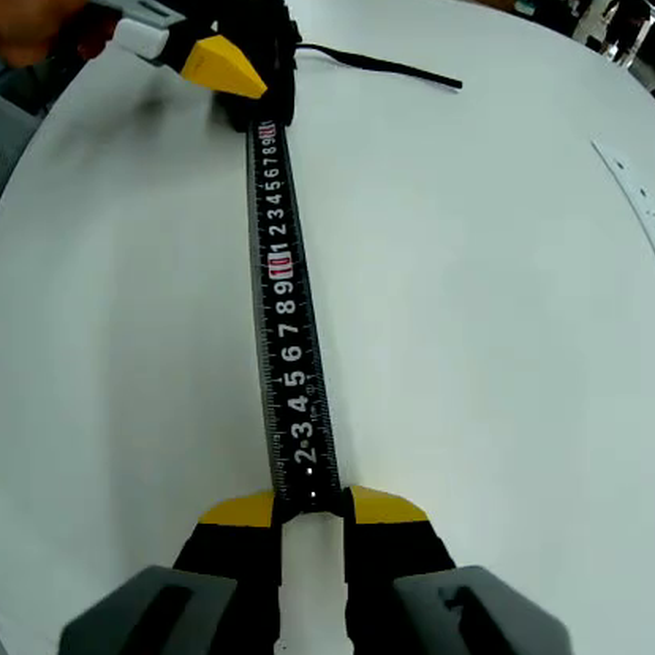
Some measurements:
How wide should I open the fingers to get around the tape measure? Roughly 0.9 in.
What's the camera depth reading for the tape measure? Around 4.6 in.
